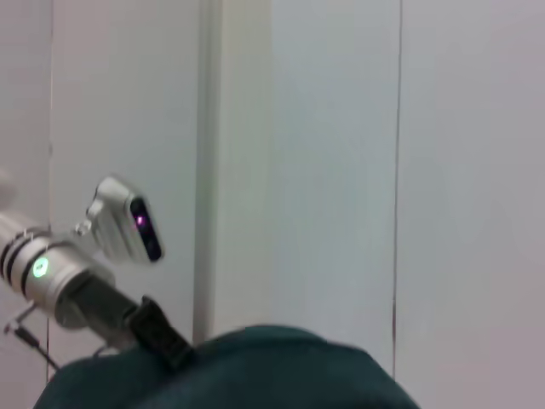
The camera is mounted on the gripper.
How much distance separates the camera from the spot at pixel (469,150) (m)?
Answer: Roughly 0.529 m
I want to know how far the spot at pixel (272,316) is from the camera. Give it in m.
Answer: Roughly 0.904 m
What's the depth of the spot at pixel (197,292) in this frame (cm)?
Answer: Roughly 125.3 cm
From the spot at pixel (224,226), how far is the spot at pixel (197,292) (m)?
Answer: Roughly 0.228 m
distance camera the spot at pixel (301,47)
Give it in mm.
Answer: Roughly 835 mm
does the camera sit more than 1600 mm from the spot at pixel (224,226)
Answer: No
